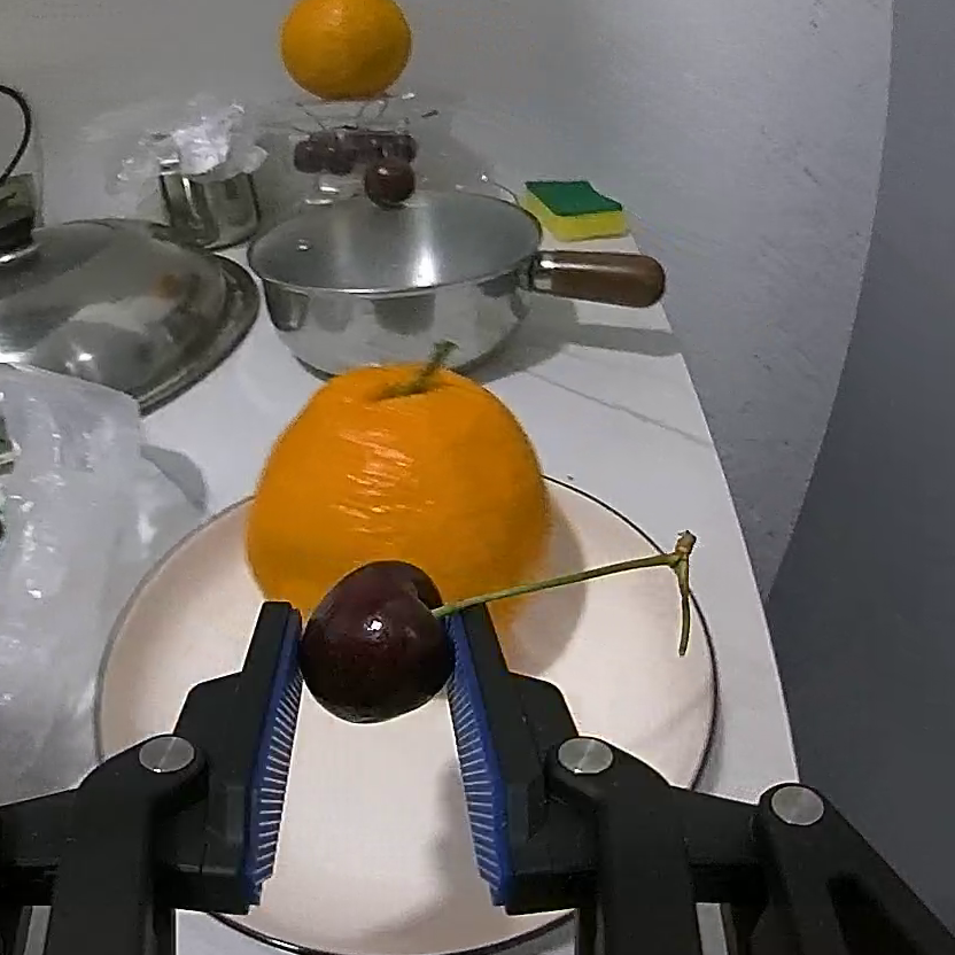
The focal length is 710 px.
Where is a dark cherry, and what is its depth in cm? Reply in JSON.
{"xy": [371, 650], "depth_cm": 10.7}
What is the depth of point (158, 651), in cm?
22.1
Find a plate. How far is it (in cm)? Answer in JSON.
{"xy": [378, 872], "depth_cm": 16.5}
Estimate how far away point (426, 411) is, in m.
0.189
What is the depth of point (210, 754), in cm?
8.0
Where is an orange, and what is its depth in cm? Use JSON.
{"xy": [346, 39], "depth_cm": 42.7}
